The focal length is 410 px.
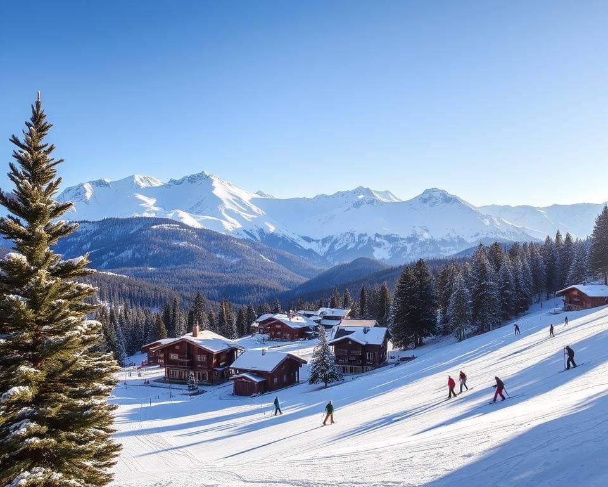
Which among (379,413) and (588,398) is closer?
(588,398)

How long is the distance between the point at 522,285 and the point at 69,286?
73954 mm

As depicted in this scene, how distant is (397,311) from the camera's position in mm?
63625

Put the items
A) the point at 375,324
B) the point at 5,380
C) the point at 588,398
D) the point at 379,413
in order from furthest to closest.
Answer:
the point at 375,324, the point at 379,413, the point at 588,398, the point at 5,380

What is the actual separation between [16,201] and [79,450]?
7102mm

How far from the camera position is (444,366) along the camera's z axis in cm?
3712

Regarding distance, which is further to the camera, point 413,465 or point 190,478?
point 190,478

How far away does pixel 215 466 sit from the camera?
19.2 meters

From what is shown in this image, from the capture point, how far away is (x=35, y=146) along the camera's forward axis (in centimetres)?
1190

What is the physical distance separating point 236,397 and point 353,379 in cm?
1431

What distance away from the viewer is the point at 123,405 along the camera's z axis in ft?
145

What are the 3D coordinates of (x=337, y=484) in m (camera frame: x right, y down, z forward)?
(1.02, 7.25, 12.33)

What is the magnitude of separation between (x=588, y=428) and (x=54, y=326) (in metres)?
16.0

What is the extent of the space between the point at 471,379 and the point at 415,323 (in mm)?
34435

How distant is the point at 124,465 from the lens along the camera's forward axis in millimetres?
23359

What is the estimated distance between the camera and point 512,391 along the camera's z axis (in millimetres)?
22609

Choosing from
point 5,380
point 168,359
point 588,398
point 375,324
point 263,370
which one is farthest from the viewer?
point 375,324

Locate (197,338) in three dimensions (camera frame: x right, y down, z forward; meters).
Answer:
(-16.88, 15.08, 64.81)

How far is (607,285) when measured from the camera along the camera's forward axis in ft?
212

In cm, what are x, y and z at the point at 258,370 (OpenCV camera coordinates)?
(-591, 1650, 5350)

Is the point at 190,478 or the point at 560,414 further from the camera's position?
the point at 190,478

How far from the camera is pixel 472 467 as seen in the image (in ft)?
37.1

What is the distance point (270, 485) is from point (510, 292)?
6266cm
